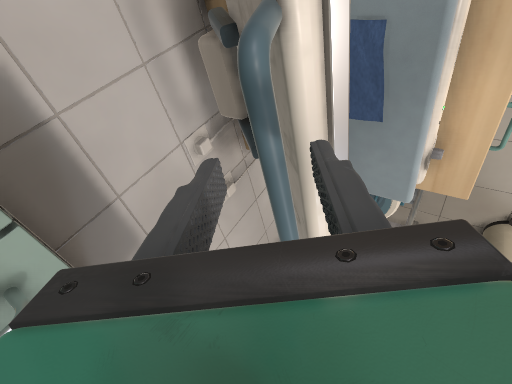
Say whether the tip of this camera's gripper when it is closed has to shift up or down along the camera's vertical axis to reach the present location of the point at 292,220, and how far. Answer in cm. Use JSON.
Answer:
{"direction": "down", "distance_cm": 4.1}

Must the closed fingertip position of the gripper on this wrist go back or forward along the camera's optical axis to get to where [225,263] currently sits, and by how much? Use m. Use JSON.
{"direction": "back", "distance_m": 0.112}

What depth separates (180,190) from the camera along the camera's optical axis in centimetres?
14.7

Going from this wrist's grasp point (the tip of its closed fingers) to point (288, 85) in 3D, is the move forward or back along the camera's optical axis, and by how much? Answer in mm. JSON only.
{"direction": "forward", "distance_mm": 67}

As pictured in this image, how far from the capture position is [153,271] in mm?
76

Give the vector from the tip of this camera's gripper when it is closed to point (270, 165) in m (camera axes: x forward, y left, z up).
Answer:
(0.032, -0.004, 0.004)

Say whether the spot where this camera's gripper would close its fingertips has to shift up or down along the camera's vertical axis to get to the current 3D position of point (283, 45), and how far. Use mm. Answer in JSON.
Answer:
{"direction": "up", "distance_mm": 99}

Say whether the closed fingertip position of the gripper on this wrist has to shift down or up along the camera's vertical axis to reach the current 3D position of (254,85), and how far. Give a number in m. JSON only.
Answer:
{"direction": "up", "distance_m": 0.048}

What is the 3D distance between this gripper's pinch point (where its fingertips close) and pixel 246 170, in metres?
0.791

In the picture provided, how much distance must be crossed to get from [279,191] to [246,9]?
0.674 feet

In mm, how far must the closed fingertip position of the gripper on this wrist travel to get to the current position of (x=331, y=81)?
119

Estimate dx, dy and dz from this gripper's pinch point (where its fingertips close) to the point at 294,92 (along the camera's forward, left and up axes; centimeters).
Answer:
(6.9, -2.7, 7.0)

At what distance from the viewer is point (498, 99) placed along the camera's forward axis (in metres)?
0.498

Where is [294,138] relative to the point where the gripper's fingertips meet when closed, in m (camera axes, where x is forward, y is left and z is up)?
(0.107, -0.032, 0.038)

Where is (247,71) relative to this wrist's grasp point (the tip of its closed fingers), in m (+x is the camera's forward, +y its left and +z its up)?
(-0.013, 0.012, 0.055)

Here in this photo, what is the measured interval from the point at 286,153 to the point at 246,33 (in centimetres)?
19.1

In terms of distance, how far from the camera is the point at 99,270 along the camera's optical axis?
81mm

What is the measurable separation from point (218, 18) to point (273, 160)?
0.325m

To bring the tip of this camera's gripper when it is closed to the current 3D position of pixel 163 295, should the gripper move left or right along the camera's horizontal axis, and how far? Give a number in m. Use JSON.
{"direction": "left", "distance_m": 0.028}

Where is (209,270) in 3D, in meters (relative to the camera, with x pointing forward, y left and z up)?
(0.072, 0.011, -0.019)
